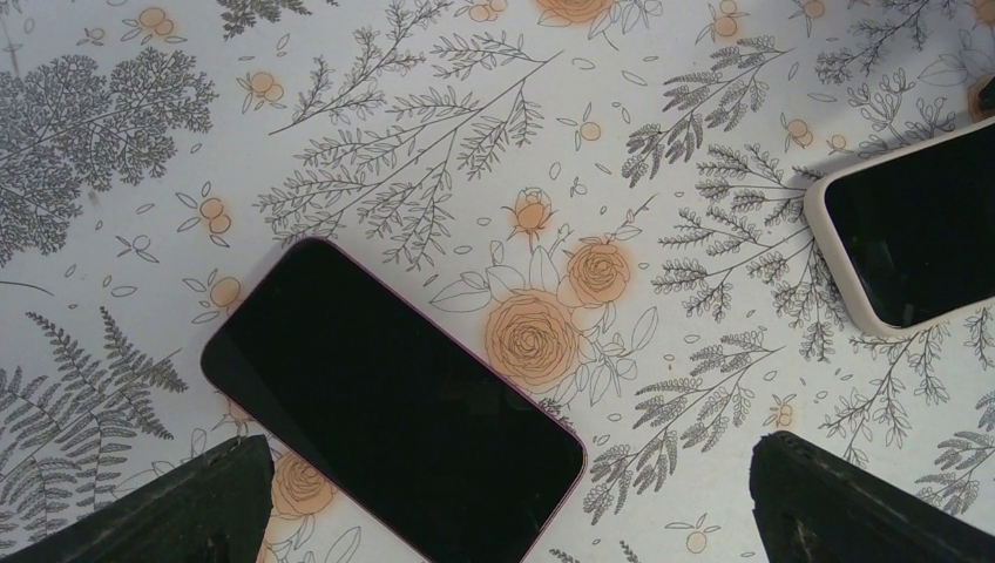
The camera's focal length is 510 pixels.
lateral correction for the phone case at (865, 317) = Right: 15.3 cm
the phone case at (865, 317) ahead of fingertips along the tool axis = 11.8 cm
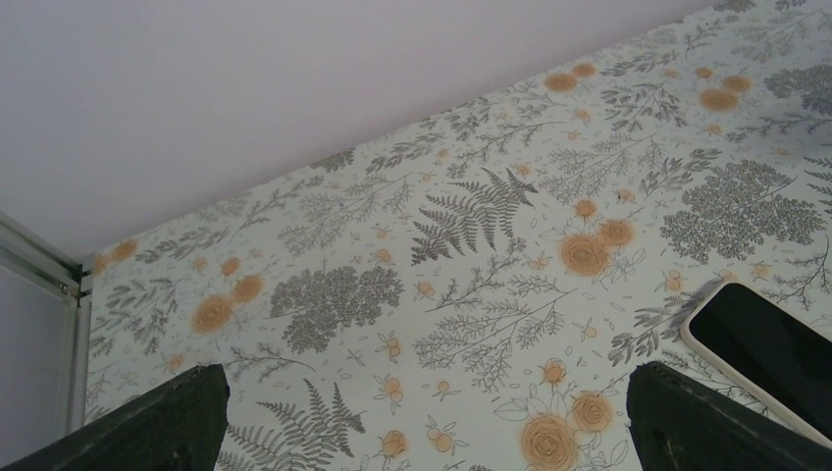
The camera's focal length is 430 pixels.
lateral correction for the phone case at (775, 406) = Right: 25.2 cm
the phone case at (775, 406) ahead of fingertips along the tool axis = 15.2 cm
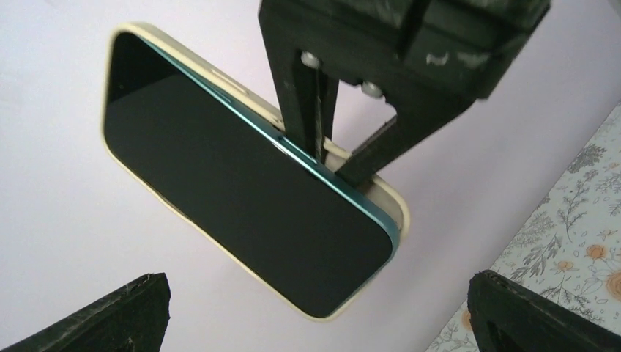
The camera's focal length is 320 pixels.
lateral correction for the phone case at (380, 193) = Right: 2.4 cm
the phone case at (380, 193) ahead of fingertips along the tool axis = 3.6 cm
